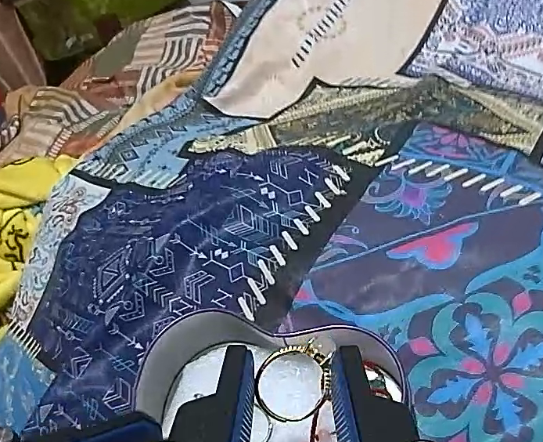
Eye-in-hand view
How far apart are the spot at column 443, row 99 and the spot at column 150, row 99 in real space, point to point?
0.363 meters

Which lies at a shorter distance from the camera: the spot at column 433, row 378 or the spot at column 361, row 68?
the spot at column 433, row 378

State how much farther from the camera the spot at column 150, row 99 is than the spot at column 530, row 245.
0.376 meters

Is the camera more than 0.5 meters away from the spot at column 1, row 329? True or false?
false

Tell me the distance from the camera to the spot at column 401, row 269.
0.198 meters

